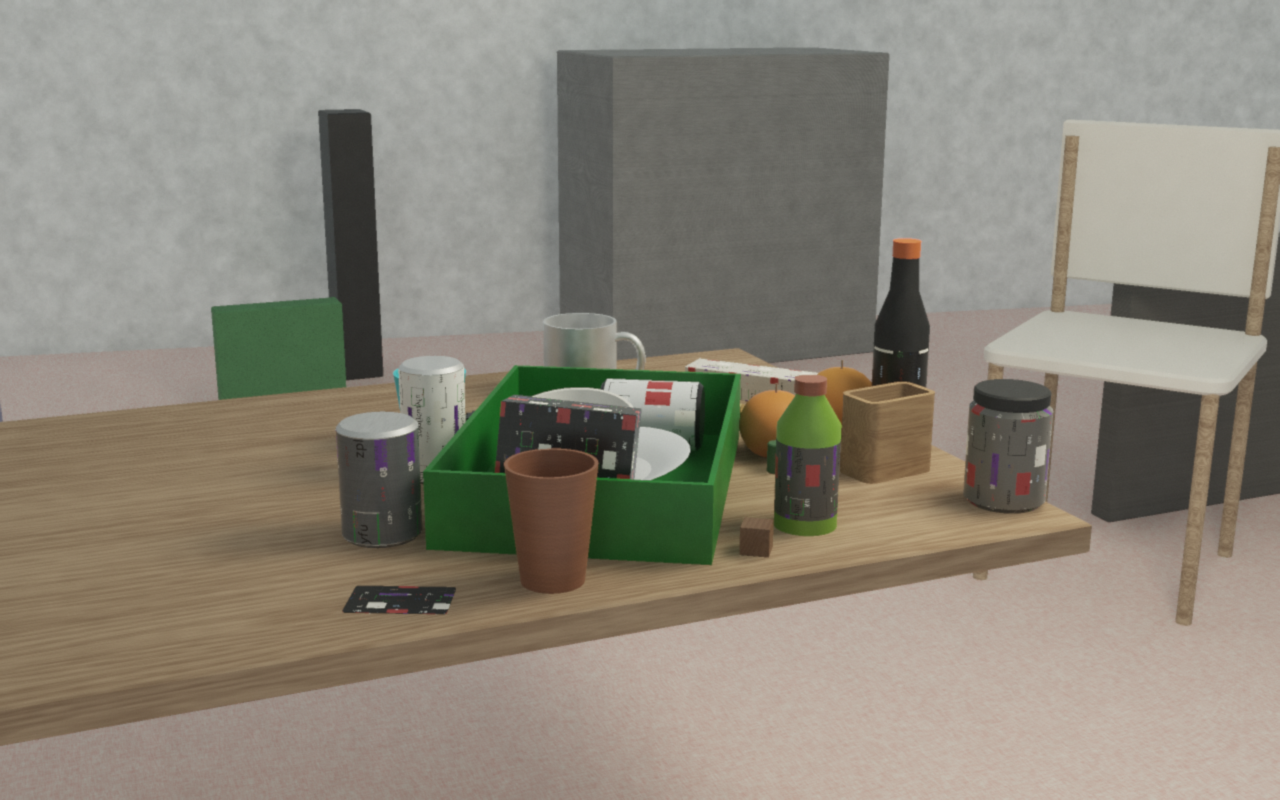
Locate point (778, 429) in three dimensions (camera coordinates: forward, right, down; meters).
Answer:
(1.314, 0.129, 0.027)

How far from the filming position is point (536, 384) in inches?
63.85

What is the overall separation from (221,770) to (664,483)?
3.734ft

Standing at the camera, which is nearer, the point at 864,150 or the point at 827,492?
the point at 827,492

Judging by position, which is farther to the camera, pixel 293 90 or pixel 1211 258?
pixel 293 90

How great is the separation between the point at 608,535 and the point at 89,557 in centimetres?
46.4

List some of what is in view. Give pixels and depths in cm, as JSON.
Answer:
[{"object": "bin", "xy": [886, 432], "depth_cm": 145.2}, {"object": "cup", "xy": [551, 516], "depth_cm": 116.3}]

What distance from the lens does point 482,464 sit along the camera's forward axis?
1.464 m

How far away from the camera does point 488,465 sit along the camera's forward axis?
4.892ft

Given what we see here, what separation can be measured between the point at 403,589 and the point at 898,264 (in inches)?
25.74

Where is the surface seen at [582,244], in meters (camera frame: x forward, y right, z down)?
(4.271, -0.174, -0.470)

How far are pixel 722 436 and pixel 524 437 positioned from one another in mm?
201

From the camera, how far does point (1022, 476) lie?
1362 millimetres

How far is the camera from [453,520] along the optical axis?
1.272 metres

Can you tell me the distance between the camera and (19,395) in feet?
13.010

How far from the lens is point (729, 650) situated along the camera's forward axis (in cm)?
244.3

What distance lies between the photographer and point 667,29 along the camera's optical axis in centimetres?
457.1

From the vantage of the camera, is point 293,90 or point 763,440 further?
point 293,90
